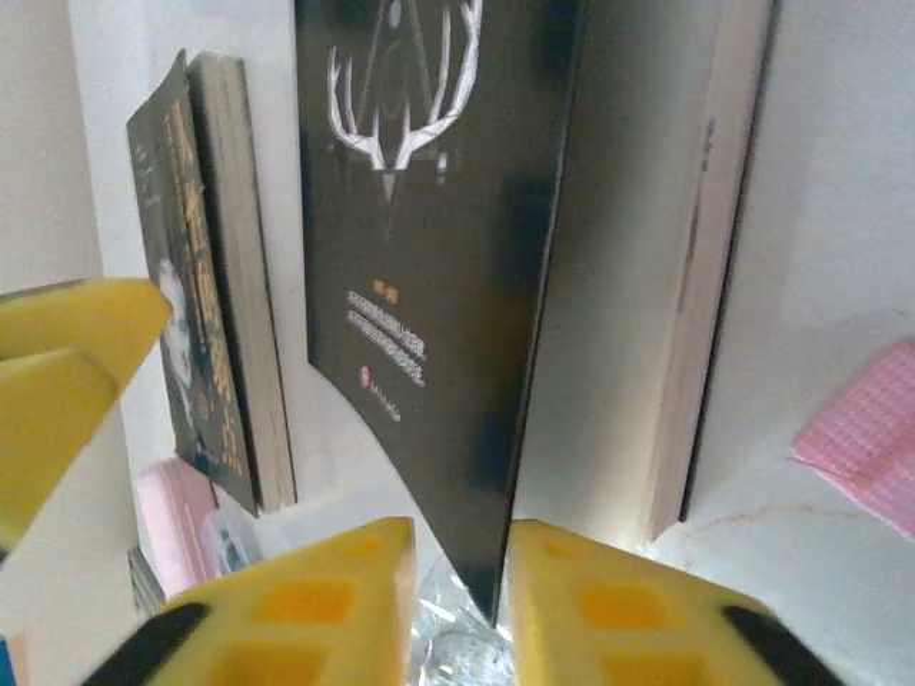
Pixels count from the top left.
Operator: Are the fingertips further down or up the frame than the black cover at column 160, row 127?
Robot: down
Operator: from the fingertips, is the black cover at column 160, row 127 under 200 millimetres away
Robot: no
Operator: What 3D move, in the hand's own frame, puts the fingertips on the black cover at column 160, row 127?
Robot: left: 151 millimetres, then up: 44 millimetres, then forward: 227 millimetres
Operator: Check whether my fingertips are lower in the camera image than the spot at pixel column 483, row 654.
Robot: no
